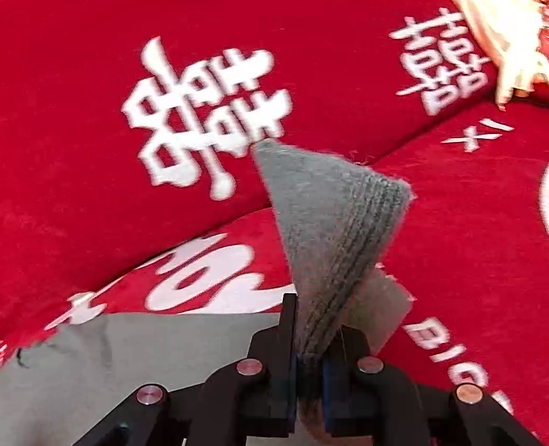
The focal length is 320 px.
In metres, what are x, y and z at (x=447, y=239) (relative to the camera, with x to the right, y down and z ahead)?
(0.169, 0.016, 0.285)

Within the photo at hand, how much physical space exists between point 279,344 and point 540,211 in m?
0.310

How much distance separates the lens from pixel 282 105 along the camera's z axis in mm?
370

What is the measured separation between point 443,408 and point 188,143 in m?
0.352

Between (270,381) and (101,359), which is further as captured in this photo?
(101,359)

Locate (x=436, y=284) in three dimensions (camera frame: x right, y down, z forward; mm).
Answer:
(143, 56, 259)

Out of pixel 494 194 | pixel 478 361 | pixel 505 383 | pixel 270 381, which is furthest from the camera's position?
pixel 494 194

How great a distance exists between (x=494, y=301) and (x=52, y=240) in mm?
487

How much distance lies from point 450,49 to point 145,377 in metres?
0.557

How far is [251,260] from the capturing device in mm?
359

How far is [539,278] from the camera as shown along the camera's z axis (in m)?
0.205

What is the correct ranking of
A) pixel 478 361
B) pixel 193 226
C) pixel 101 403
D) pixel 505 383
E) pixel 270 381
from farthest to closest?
pixel 193 226 → pixel 101 403 → pixel 478 361 → pixel 505 383 → pixel 270 381

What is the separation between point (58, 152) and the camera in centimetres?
32.4

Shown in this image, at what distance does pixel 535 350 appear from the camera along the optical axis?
0.173m

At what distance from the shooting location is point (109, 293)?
0.408 meters

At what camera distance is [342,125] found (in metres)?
0.389

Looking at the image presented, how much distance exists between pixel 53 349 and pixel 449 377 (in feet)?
1.494

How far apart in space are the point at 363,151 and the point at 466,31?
0.260 meters

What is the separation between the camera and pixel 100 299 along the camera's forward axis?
1.331 feet

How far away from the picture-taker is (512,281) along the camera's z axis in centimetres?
21.8

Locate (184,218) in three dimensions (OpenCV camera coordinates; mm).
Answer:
(-113, -5, 393)

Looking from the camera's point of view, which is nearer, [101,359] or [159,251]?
[101,359]

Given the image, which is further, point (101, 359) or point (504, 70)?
point (504, 70)
